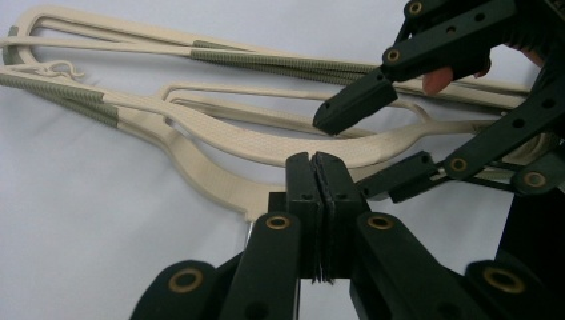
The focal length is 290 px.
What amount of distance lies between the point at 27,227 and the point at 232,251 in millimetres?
117

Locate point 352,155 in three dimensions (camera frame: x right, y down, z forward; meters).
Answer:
(0.028, -0.002, 0.117)

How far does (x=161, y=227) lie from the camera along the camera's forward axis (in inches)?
6.67

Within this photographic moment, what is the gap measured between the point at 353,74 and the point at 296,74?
0.144 ft

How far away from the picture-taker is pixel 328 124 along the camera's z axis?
152 millimetres

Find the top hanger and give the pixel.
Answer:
[220, 143]

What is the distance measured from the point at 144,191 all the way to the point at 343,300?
134 millimetres

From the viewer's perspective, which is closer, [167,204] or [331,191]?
[331,191]

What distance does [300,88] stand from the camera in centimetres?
22.1

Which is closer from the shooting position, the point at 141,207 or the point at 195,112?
the point at 195,112

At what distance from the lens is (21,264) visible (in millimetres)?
155

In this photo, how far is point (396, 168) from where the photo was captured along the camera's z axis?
0.408 feet

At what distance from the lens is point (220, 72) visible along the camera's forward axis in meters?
0.22

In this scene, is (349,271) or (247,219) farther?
(247,219)

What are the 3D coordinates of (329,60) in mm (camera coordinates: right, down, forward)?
(36, -75, 219)

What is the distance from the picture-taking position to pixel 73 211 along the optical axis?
0.17 m

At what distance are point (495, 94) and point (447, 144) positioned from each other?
0.06 metres

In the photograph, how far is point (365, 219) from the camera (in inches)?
2.82
